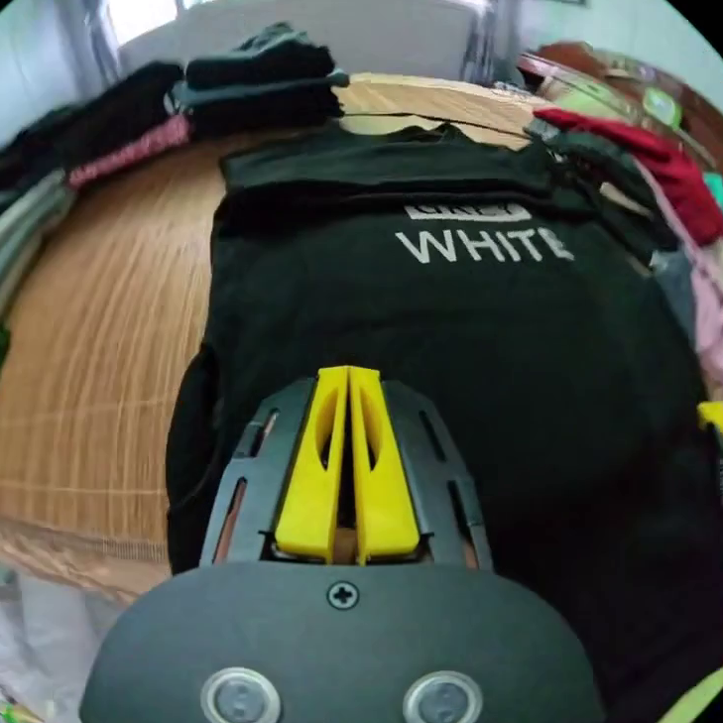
[request] Quick one: pixel (154,446) nearer the lens than pixel (290,555)?
1) Yes
2) No
[reply] 2) No
[request] Give the depth of pixel (188,207) relative to the camera.
1) 3.07 m
2) 0.74 m
3) 0.36 m
4) 1.50 m
[reply] 3) 0.36 m
[request] What's the depth to pixel (166,200)?
1) 1.36 m
2) 0.72 m
3) 0.20 m
4) 0.38 m
[reply] 4) 0.38 m
[request] Find the distance between pixel (124,415) and the camera.
1) 0.05 m
2) 0.02 m
3) 0.20 m
4) 0.09 m
[reply] 3) 0.20 m
[request] For pixel (130,478) and pixel (143,410), which is farther from the camera?
1) pixel (130,478)
2) pixel (143,410)
[reply] 2) pixel (143,410)
[request] If I drew a straight line from pixel (290,555) to pixel (166,200), how long would it be?
1) 0.57 m
2) 1.56 m
3) 2.57 m
4) 0.94 m
[reply] 1) 0.57 m
